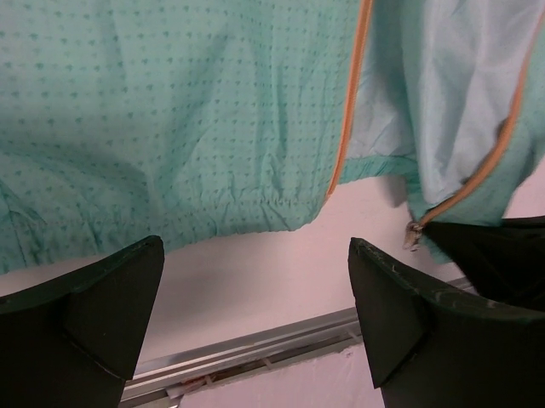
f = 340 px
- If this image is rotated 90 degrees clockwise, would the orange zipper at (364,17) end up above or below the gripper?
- Below.
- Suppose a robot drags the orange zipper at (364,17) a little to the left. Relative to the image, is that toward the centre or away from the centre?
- Toward the centre.
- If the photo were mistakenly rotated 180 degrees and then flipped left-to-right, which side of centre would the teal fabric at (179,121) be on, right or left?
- Left.
